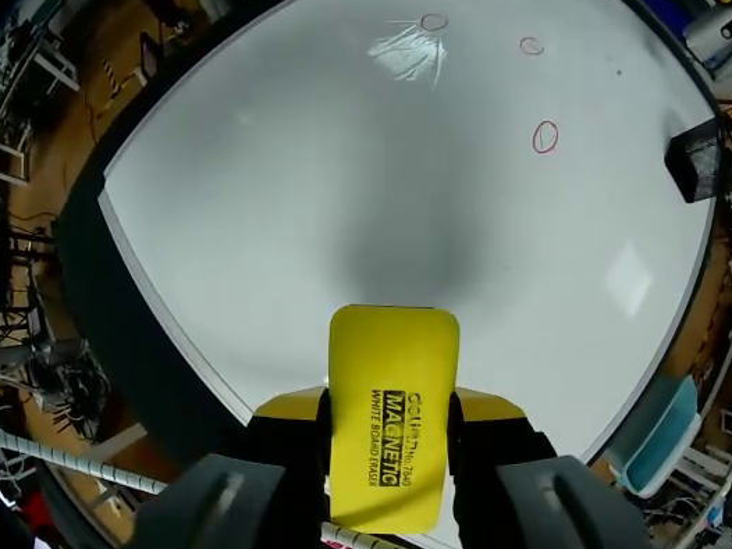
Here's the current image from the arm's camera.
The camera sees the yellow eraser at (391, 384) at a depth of 93 mm.
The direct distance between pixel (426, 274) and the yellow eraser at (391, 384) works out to 120 mm.
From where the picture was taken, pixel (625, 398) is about 189 mm away.
